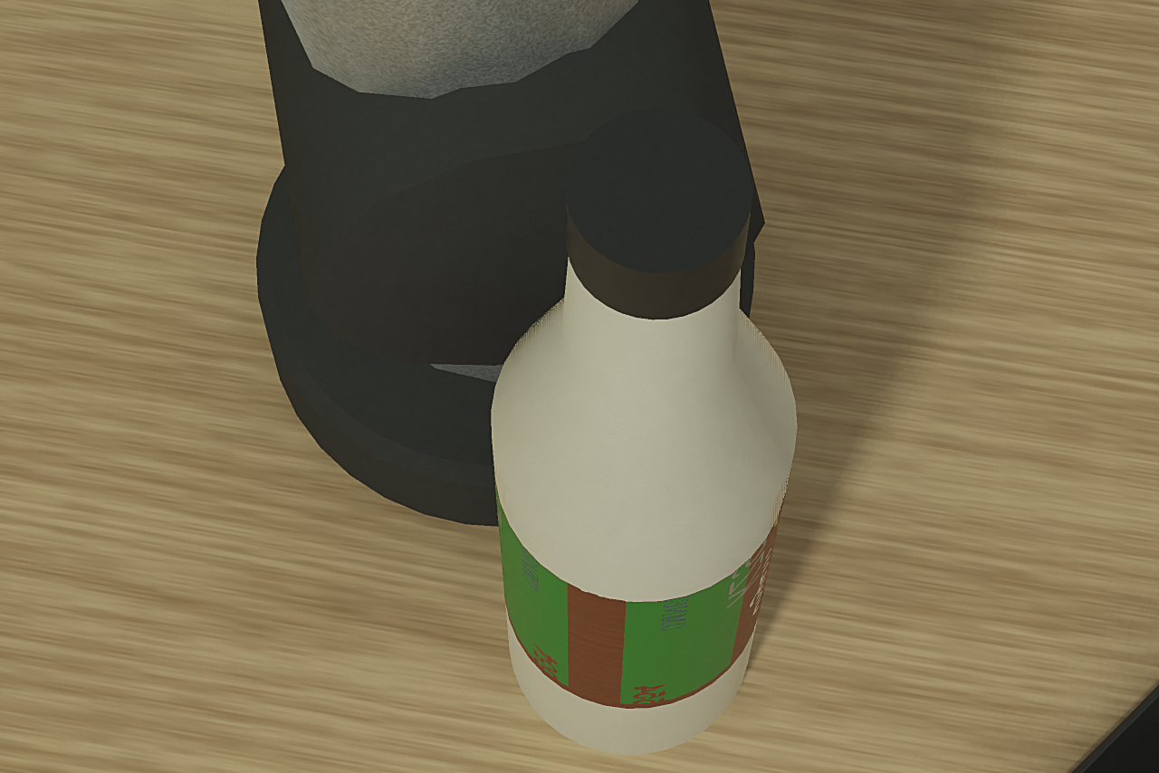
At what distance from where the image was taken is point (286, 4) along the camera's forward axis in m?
0.46

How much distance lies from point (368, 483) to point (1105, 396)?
19.2 cm

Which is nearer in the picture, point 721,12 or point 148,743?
point 148,743

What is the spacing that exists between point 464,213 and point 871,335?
189 millimetres

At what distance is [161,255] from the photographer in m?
0.64

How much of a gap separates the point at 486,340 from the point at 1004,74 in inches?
8.22

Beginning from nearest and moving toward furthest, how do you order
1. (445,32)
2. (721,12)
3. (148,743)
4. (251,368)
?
(445,32) < (148,743) < (251,368) < (721,12)

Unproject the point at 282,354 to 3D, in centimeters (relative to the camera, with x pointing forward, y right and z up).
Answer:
(58.8, -7.3, 0.8)

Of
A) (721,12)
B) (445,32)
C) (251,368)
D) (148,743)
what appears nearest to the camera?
(445,32)

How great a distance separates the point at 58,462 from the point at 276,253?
0.08 m

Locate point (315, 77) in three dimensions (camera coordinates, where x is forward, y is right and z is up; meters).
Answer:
(0.479, -0.053, 0.062)

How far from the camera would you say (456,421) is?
578 mm

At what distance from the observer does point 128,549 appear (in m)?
0.60

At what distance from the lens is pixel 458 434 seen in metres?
0.58

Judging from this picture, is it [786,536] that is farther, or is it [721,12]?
[721,12]

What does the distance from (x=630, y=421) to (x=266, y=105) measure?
0.26 metres

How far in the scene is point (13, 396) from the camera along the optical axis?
61.9cm

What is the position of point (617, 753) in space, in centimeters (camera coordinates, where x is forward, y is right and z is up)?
(58.0, 0.9, -8.9)

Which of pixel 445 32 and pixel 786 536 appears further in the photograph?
pixel 786 536

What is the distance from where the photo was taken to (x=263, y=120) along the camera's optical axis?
652 millimetres

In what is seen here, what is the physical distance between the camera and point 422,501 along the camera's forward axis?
59.3cm

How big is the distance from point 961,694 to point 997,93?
17.3cm

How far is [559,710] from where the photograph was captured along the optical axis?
56.4 cm
